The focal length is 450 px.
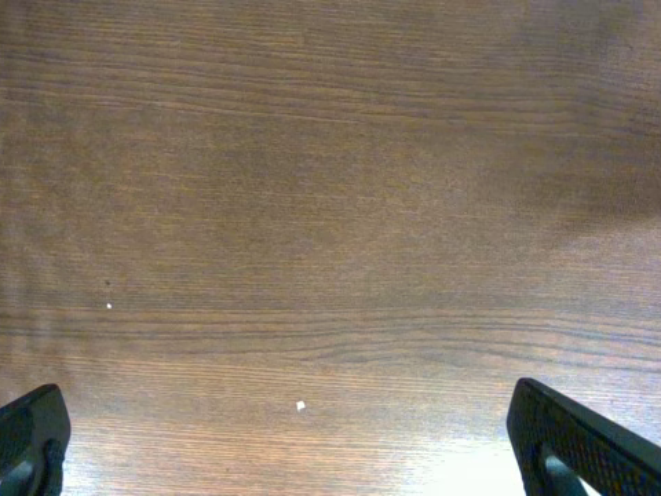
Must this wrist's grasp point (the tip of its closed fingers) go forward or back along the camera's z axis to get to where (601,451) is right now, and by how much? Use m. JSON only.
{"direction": "back", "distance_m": 0.022}

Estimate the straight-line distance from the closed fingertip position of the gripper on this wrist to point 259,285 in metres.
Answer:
0.22

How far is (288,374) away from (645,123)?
0.32 meters

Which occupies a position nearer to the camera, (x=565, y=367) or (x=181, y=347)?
(x=181, y=347)

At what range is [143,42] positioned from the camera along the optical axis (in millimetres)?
304

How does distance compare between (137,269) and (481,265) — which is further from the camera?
(481,265)

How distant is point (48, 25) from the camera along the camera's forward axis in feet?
0.97

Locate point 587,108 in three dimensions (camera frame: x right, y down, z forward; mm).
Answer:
(184, -101, 336)

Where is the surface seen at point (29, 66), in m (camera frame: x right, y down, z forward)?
(-0.212, -0.128, 0.296)

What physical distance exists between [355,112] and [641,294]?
0.808 ft

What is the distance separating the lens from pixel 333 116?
318 millimetres

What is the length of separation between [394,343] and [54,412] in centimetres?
26.3

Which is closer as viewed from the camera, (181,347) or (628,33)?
(181,347)

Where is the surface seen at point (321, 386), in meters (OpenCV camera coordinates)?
(-0.007, 0.099, 0.321)

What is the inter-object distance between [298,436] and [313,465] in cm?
2.4

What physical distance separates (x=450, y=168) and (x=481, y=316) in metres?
0.11

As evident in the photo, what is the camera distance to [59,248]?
0.30m

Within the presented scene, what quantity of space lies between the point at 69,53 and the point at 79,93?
0.095 ft

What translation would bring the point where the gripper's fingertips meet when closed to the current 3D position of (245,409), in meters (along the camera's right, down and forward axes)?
(-0.052, 0.082, 0.221)

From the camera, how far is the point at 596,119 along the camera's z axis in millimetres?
337

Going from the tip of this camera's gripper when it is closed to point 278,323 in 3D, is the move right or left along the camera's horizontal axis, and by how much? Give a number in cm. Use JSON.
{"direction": "left", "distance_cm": 2.8}

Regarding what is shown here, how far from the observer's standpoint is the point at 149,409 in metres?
0.31

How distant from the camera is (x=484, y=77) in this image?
0.33 m

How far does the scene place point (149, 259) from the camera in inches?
12.07

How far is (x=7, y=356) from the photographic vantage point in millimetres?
297
